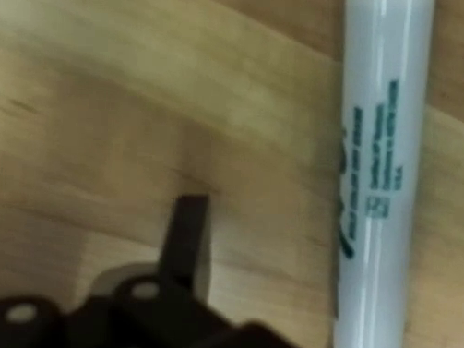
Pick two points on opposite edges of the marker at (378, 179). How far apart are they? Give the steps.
Real size ≈ 1.7 cm
Edges: (339, 176), (417, 182)
Size in pixels = √((417 - 339)² + (182 - 176)²) = 78 px
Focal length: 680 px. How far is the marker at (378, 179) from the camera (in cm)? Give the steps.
Depth = focal length · real size / size in pixels = 680 · 1.7 / 78 = 14.8 cm
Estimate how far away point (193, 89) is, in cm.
15.6
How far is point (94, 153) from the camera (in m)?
0.16
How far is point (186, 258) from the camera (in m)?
0.13
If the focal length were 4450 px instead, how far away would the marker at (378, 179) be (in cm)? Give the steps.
Depth = focal length · real size / size in pixels = 4450 · 1.7 / 78 = 97.0 cm
